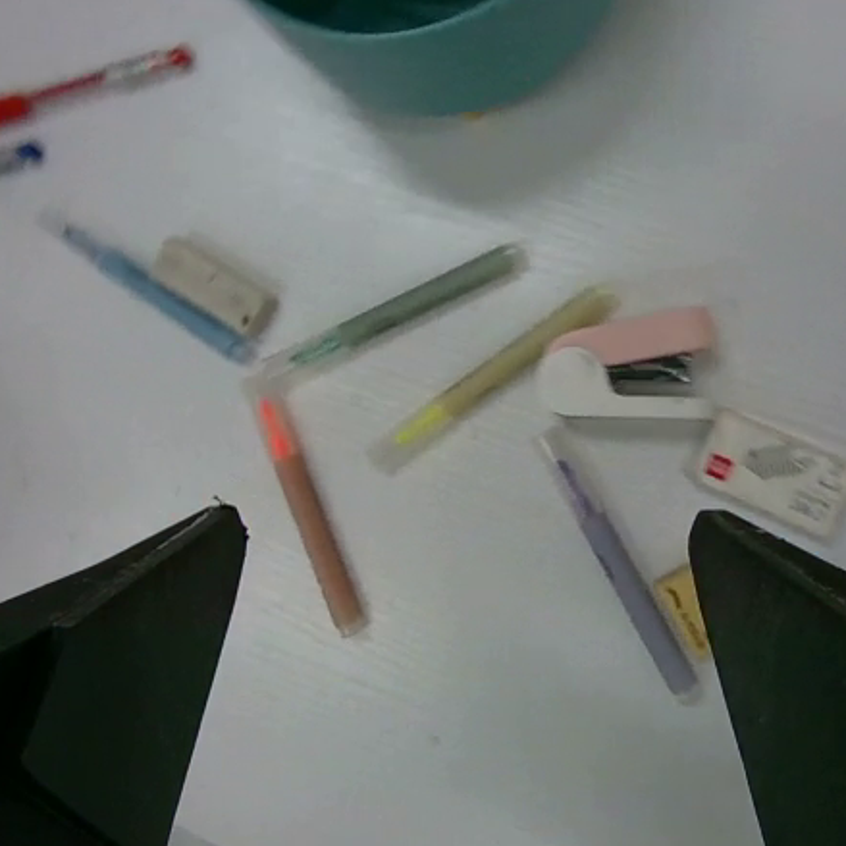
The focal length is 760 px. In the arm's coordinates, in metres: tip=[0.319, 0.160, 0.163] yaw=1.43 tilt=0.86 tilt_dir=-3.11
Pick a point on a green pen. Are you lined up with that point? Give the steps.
Green pen: pixel (399, 305)
Where the gripper would land, going straight down: (550, 463)
Offset right in the image ~ -0.061 m
Offset up in the image ~ 0.064 m
Image right, in the arm's axes = (cos(yaw), sin(yaw)) = (cos(1.43), sin(1.43)) = (0.140, 0.990)
Image up, in the arm's axes = (-sin(yaw), cos(yaw)) = (-0.990, 0.140)
Move = offset right * image right + offset up * image up = -0.061 * (0.140, 0.990) + 0.064 * (-0.990, 0.140) = (-0.072, -0.051) m
Target = tip + move = (0.319, 0.160) + (-0.072, -0.051) = (0.247, 0.109) m
Distance to move = sqrt((-0.072)**2 + (-0.051)**2) = 0.088 m
Lined up (within 0.02 m)? 0.088 >= 0.02, so no
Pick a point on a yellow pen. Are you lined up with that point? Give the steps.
Yellow pen: pixel (490, 376)
Where the gripper would land, going straight down: (550, 463)
Offset right in the image ~ -0.023 m
Offset up in the image ~ 0.035 m
Image right, in the arm's axes = (cos(yaw), sin(yaw)) = (cos(1.43), sin(1.43)) = (0.140, 0.990)
Image up, in the arm's axes = (-sin(yaw), cos(yaw)) = (-0.990, 0.140)
Move = offset right * image right + offset up * image up = -0.023 * (0.140, 0.990) + 0.035 * (-0.990, 0.140) = (-0.038, -0.018) m
Target = tip + move = (0.319, 0.160) + (-0.038, -0.018) = (0.281, 0.142) m
Distance to move = sqrt((-0.038)**2 + (-0.018)**2) = 0.042 m
Lined up (within 0.02 m)? 0.042 >= 0.02, so no
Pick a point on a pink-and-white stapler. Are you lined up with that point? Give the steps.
Pink-and-white stapler: pixel (633, 363)
Where the gripper would land, going straight down: (550, 463)
Offset right in the image ~ 0.033 m
Offset up in the image ~ 0.038 m
Image right, in the arm's axes = (cos(yaw), sin(yaw)) = (cos(1.43), sin(1.43)) = (0.140, 0.990)
Image up, in the arm's axes = (-sin(yaw), cos(yaw)) = (-0.990, 0.140)
Move = offset right * image right + offset up * image up = 0.033 * (0.140, 0.990) + 0.038 * (-0.990, 0.140) = (-0.033, 0.038) m
Target = tip + move = (0.319, 0.160) + (-0.033, 0.038) = (0.286, 0.198) m
Distance to move = sqrt((-0.033)**2 + 0.038**2) = 0.050 m
Lined up (within 0.02 m)? 0.050 >= 0.02, so no
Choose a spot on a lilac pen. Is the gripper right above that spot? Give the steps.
Lilac pen: pixel (617, 565)
Where the gripper would land, going straight down: (550, 463)
Offset right in the image ~ 0.027 m
Offset up in the image ~ -0.039 m
Image right, in the arm's axes = (cos(yaw), sin(yaw)) = (cos(1.43), sin(1.43)) = (0.140, 0.990)
Image up, in the arm's axes = (-sin(yaw), cos(yaw)) = (-0.990, 0.140)
Move = offset right * image right + offset up * image up = 0.027 * (0.140, 0.990) + (-0.039) * (-0.990, 0.140) = (0.042, 0.021) m
Target = tip + move = (0.319, 0.160) + (0.042, 0.021) = (0.361, 0.181) m
Distance to move = sqrt(0.042**2 + 0.021**2) = 0.047 m
Lined up (within 0.02 m)? 0.047 >= 0.02, so no
